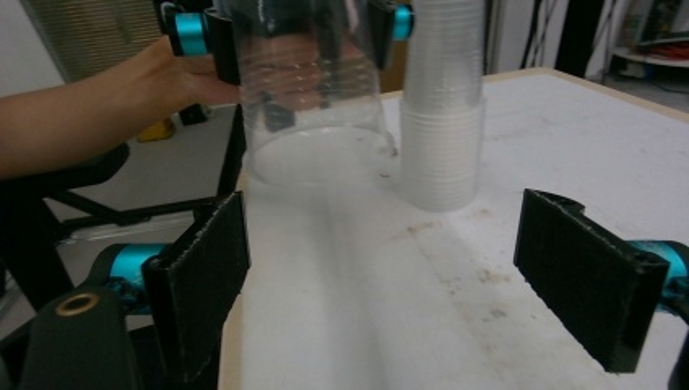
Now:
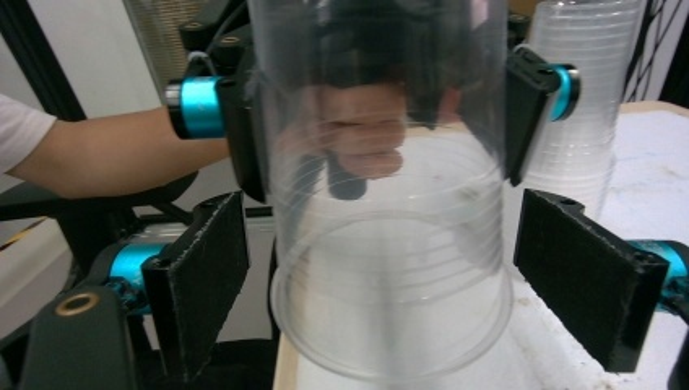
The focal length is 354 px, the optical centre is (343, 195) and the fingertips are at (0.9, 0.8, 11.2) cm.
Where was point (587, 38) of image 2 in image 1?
[453, 0]
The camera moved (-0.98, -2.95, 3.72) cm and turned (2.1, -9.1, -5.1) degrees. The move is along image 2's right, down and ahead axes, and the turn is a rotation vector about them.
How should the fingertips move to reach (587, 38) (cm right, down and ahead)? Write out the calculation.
Same point in image 1: (453, 0)
Lens distortion: small
Corrected for the turn = (453, 0) rotated by (-2.1, 9.1, 5.1) degrees = (533, 17)
Parallax in x = 533 - 587 = -54 px
Pixels from centre = 533 - 343 = 190 px
Depth = (focal length × move right - pixels from centre × move ahead) / parallax = (354 × (-0.98) - 190 × 3.72) / (-54) = (-346.92 - 706.8) / (-54) = -1053.72 / (-54) = 19.5 cm
Right of the camera ≈ 13.7 cm
Down from the camera ≈ -8.7 cm
Offset = (right, down, depth) - fingertips = (13.7, -8.7, 19.5) - (0.9, 0.8, 11.2) = (12.8, -9.5, 8.3) cm
Would closing now pinch that exact spot? no
